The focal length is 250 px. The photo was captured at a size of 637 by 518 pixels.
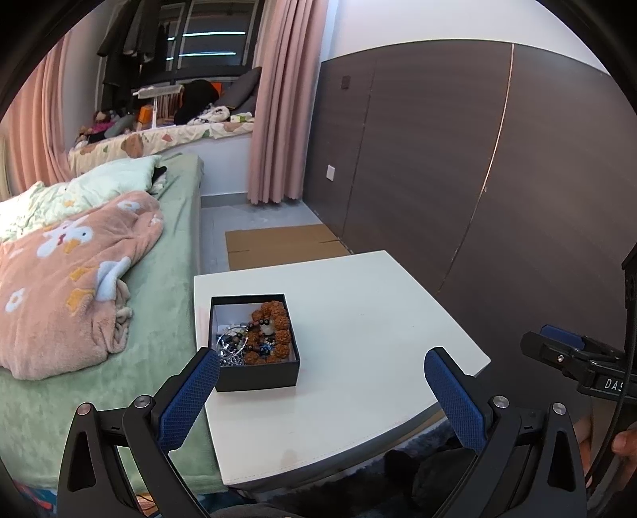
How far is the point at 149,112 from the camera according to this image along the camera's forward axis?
111.5cm

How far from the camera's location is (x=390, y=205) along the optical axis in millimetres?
1034

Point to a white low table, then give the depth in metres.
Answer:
[358,318], 0.405 metres

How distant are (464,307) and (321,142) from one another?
1.38 metres

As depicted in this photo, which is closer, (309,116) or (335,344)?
(335,344)

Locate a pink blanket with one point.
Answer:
(68, 275)

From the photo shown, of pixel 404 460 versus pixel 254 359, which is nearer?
pixel 254 359

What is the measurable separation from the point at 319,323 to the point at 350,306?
0.07 metres

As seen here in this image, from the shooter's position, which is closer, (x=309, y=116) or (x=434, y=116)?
(x=434, y=116)

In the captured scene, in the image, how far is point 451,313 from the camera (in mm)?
807

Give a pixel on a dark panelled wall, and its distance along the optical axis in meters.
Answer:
(458,159), 0.666 meters

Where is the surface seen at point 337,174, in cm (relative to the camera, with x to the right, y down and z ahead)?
(10.2, -62.4, 140.1)

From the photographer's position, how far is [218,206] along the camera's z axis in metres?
1.73

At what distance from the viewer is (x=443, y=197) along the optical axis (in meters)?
0.77

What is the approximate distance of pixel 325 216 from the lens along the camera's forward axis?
1642mm

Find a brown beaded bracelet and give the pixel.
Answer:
[278,318]

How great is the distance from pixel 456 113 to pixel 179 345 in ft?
3.25

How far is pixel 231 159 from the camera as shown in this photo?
155.7 cm

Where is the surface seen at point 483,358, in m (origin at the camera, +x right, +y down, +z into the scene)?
(0.286, 0.144, 0.346)

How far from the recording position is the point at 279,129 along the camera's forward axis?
142.4 cm

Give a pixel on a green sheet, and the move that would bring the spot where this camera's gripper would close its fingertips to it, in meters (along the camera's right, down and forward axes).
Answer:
(170, 287), offset (-0.278, -0.014, 0.264)

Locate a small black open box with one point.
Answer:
(254, 373)

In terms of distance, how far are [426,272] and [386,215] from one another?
0.34 m
